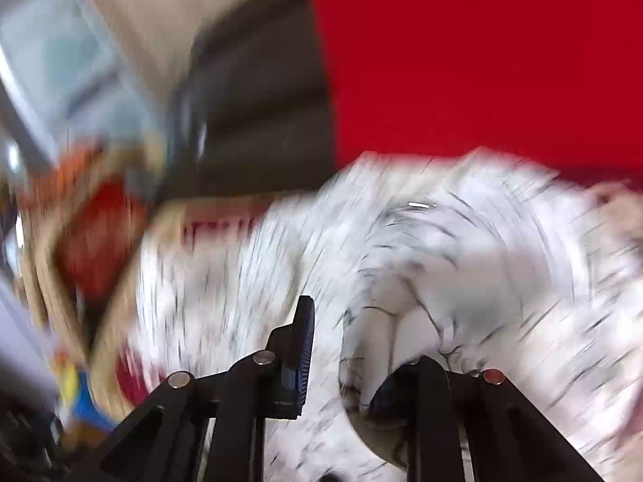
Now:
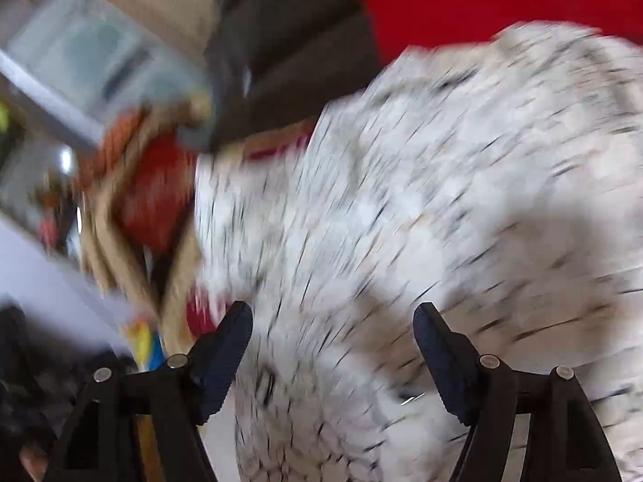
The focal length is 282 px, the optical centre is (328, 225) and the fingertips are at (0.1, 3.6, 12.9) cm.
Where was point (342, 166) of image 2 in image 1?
[282, 280]
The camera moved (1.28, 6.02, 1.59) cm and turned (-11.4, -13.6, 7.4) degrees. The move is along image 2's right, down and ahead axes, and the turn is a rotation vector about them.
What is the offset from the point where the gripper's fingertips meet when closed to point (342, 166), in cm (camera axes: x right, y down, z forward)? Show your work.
Match in image 1: (282, 280)
Lens distortion: small
With the camera's turn undone = (282, 280) rotated by (11.4, 13.6, -7.4) degrees = (353, 224)
Shift in y = 224 − 166 = 58 px
Pixels from centre = 224 − 225 = -1 px
Depth = (focal length × move down − pixels from centre × move ahead) / shift = (282 × 6.02 − (-1) × 1.59) / 58 = (1697.64 − (-1.59)) / 58 = 1699.23 / 58 = 29.3 cm
Right of the camera ≈ 1.5 cm
Down from the camera ≈ -6.3 cm
Offset = (right, down, depth) − fingertips = (1.5, -6.3, 29.3) − (0.1, 3.6, 12.9) = (1.4, -9.9, 16.4) cm
Would the fingertips close on that exact spot? no
